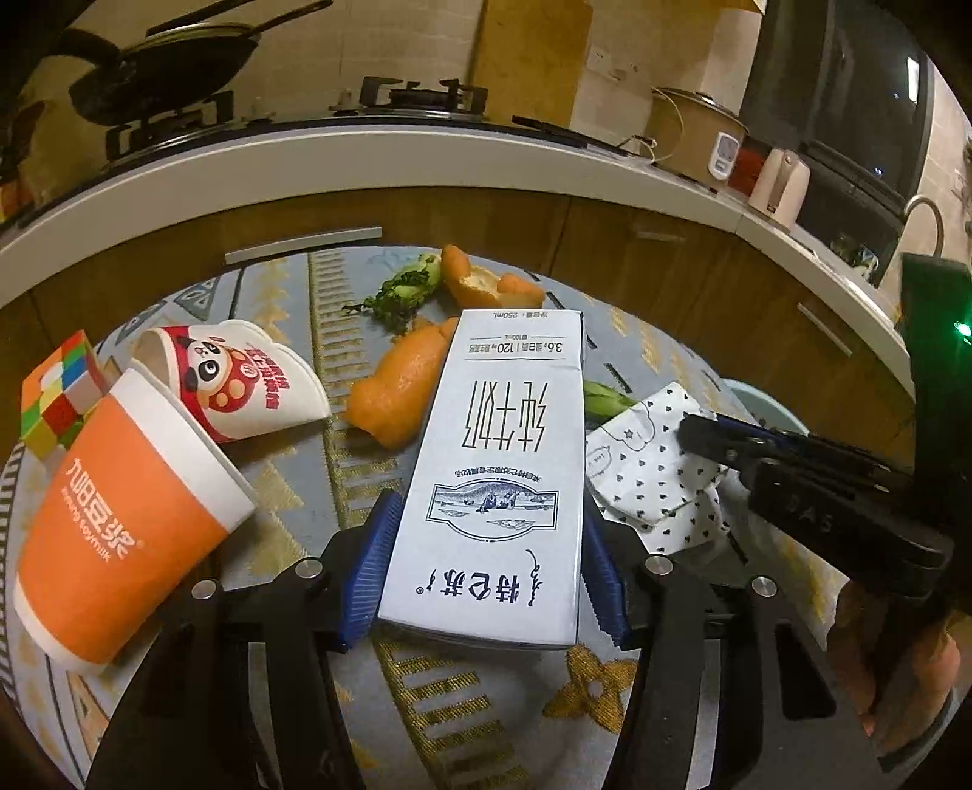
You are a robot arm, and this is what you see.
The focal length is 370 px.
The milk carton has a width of 53 millimeters.
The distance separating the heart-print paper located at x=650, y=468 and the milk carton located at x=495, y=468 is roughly 92 millimeters.
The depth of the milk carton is 114 millimeters.
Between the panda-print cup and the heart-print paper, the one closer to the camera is the panda-print cup.
